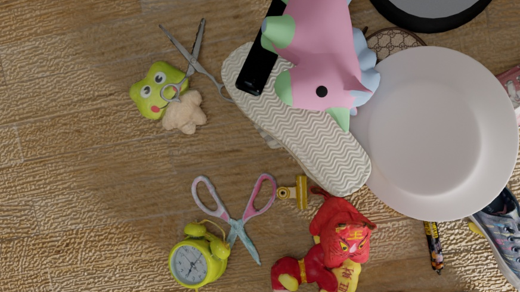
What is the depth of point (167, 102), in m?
0.809
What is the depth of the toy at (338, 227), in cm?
79.0
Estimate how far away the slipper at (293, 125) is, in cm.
80.3
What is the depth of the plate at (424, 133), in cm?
74.1
